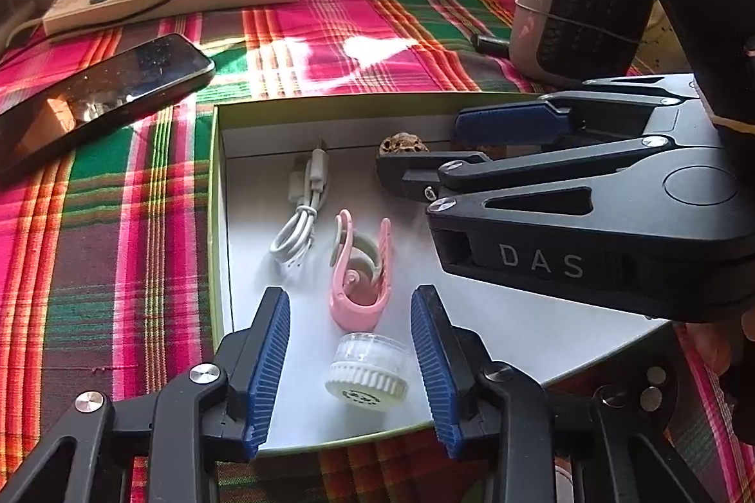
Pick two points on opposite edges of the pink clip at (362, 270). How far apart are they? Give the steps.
True size ≈ 2.2 cm
Edges: (333, 269), (390, 272)
Size in pixels = √((390 − 333)² + (272 − 269)²) = 57 px
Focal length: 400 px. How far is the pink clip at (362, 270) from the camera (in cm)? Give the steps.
Depth = focal length × true size / size in pixels = 400 × 2.2 / 57 = 15.4 cm
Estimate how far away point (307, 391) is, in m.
0.129
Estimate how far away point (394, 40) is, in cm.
30.1
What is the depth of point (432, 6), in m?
0.368
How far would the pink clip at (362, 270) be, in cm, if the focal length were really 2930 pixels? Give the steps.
Depth = focal length × true size / size in pixels = 2930 × 2.2 / 57 = 113.1 cm
